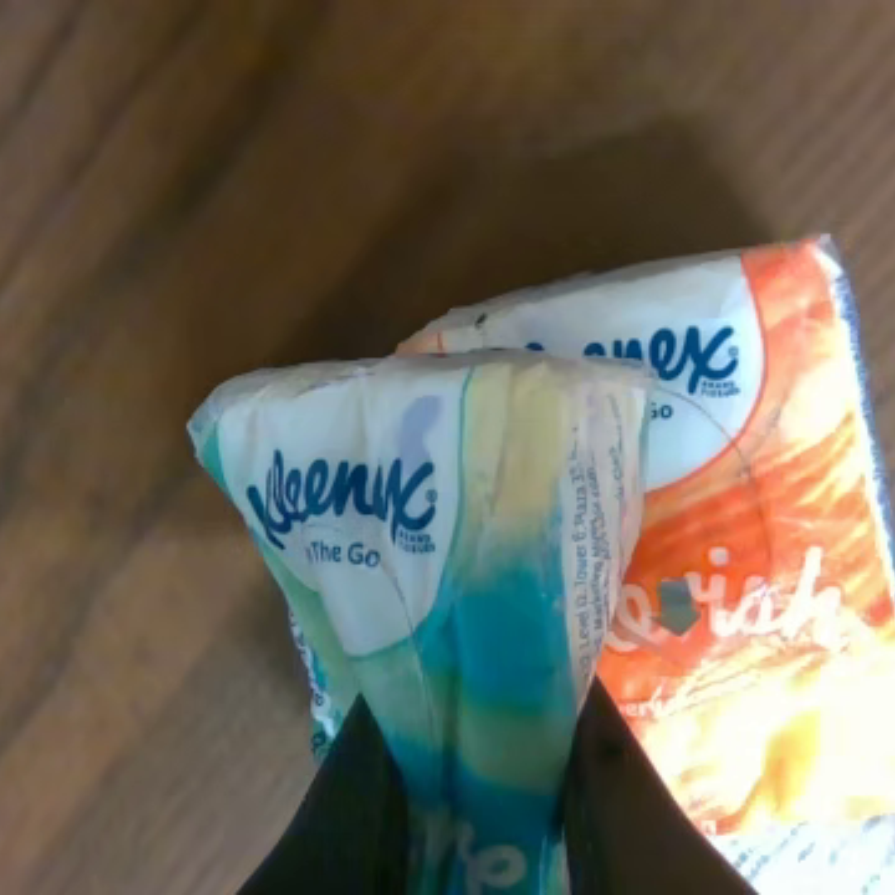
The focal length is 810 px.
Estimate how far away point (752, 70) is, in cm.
11.2
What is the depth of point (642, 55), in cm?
11.3
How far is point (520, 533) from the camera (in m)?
0.073
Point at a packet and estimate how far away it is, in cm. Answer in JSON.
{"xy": [757, 674], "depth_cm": 9.7}
